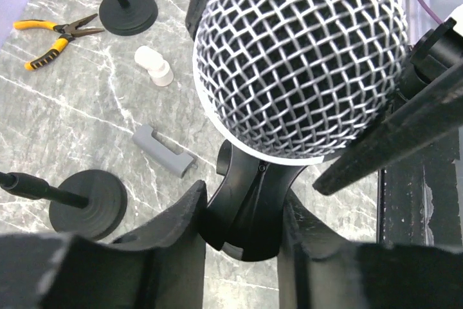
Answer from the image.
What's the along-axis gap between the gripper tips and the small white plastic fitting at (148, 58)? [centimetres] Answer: roughly 32.4 cm
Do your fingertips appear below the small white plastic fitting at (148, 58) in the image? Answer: yes
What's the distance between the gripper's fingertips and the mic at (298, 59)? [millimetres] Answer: roughly 99 mm
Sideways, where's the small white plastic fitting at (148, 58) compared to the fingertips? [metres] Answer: left: 0.173 m
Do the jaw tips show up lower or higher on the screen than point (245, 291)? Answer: higher
